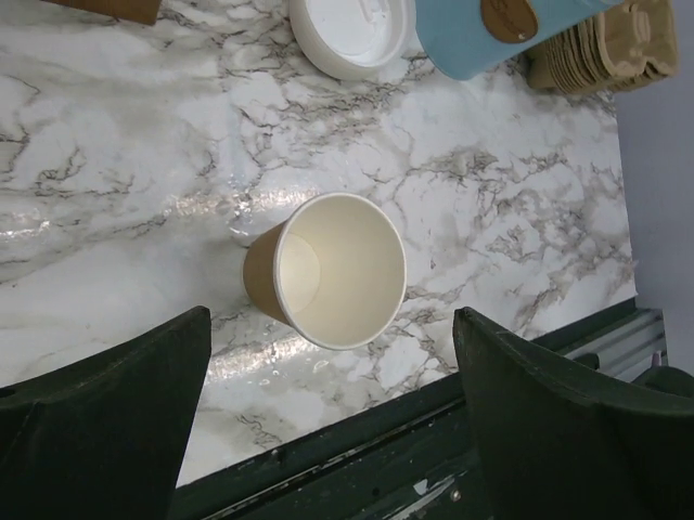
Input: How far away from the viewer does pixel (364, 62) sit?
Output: 31.8 centimeters.
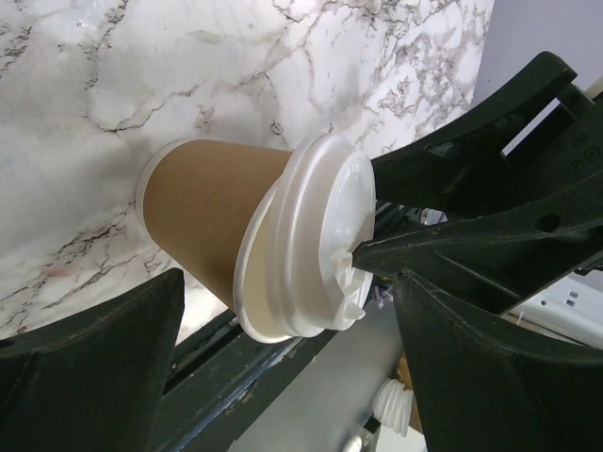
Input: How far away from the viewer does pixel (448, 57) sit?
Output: 46.8 centimeters.
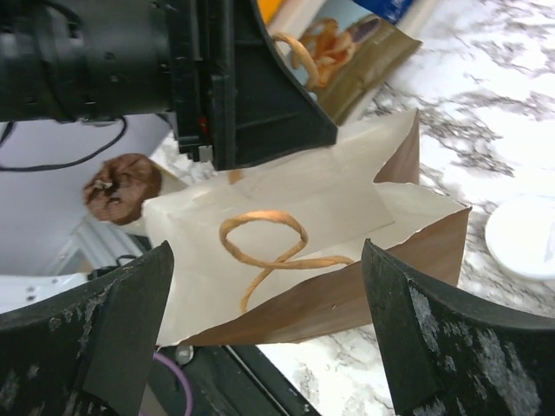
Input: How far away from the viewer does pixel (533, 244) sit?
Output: 35.3 centimeters.
